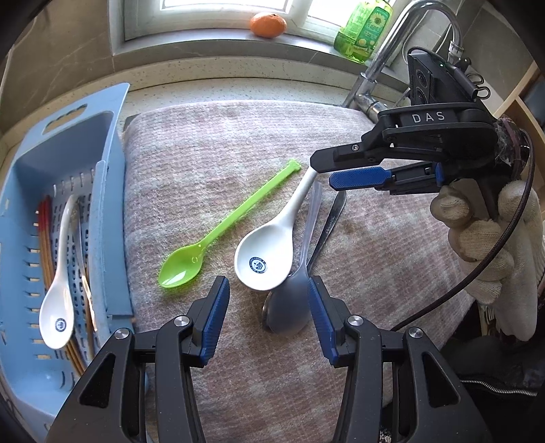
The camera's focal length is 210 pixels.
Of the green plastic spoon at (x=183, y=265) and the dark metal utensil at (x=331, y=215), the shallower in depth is the green plastic spoon.
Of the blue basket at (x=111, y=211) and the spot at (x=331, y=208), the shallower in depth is the blue basket at (x=111, y=211).
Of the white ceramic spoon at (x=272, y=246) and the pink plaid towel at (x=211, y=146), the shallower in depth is the white ceramic spoon.
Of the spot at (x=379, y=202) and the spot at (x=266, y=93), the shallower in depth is the spot at (x=379, y=202).
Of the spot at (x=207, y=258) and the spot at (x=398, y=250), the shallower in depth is the spot at (x=207, y=258).
